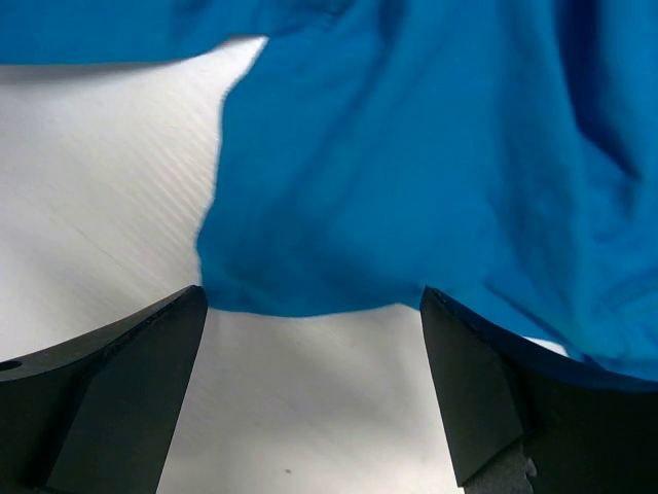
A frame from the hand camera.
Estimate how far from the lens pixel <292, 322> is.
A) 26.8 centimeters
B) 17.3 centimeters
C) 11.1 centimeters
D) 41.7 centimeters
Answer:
B
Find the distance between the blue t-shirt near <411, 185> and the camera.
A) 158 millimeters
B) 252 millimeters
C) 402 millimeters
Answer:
A
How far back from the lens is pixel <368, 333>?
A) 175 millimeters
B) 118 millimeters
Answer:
A
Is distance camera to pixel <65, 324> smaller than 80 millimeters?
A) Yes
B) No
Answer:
B
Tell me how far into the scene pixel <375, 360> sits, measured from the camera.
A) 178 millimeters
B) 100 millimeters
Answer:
A
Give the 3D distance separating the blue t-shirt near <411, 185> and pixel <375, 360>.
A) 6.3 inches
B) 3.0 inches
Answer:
B
